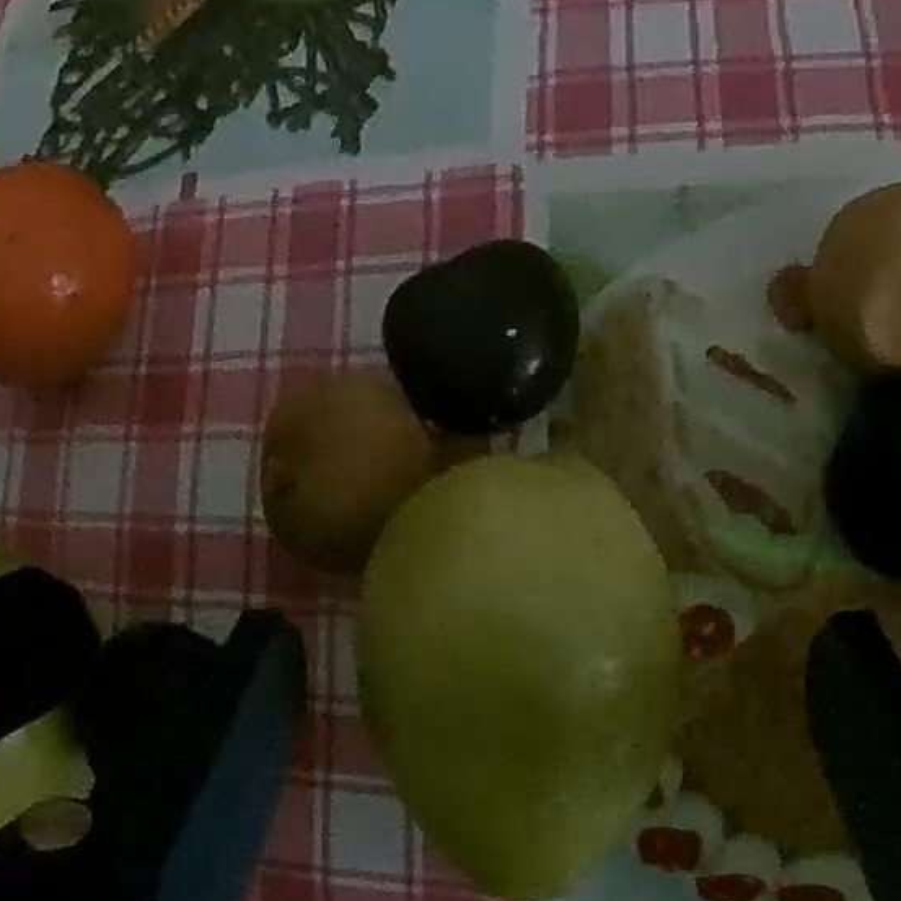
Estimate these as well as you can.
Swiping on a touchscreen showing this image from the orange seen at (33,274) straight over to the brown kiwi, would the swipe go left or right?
Right
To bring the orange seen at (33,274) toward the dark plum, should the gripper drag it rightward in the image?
Yes
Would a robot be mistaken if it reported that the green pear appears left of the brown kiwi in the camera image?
Yes
